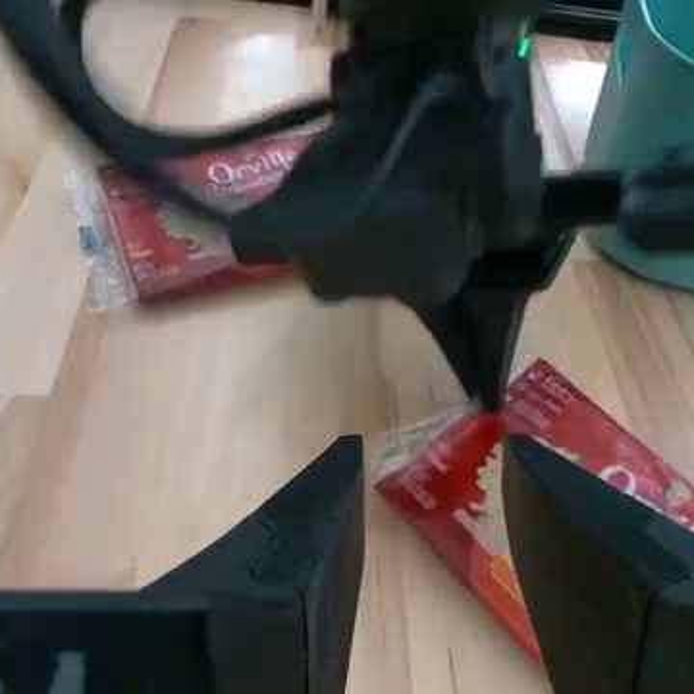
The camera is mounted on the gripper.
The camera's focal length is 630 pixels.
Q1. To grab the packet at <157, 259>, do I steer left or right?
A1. Left

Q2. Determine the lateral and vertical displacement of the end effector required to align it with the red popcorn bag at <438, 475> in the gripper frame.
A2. 0.4 inches right, then 3.0 inches down

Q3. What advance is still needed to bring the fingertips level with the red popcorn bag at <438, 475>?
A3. 4.5 inches

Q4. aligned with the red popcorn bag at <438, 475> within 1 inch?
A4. No

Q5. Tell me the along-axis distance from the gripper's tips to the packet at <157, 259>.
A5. 7.6 inches

